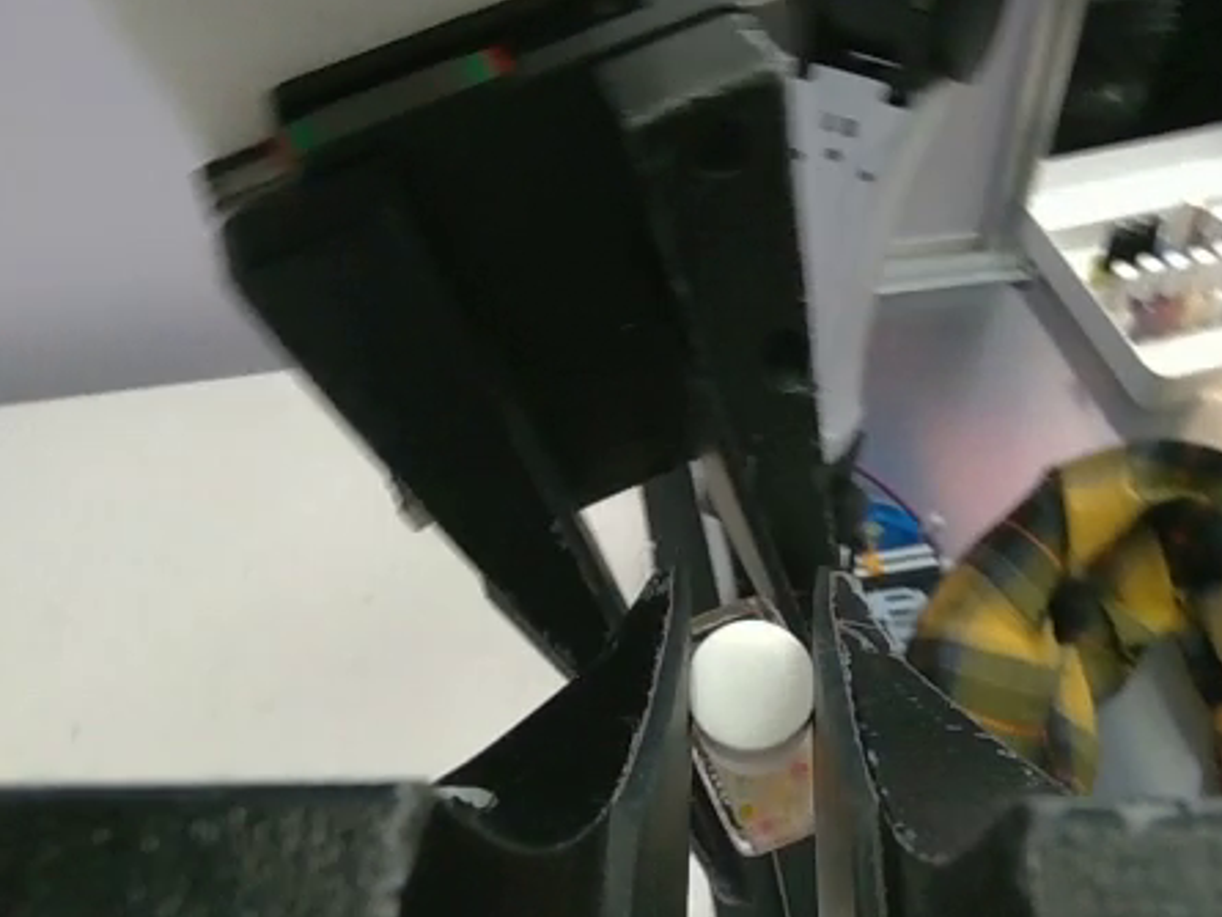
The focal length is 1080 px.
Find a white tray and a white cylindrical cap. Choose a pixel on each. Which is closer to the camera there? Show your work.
White tray: pixel (1088, 193), depth ≈ 88.5 cm
White cylindrical cap: pixel (748, 668), depth ≈ 12.8 cm
Depths: 12.8 < 88.5
Answer: white cylindrical cap
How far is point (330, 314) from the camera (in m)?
0.128
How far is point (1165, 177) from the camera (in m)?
0.897
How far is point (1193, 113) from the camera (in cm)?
193.7
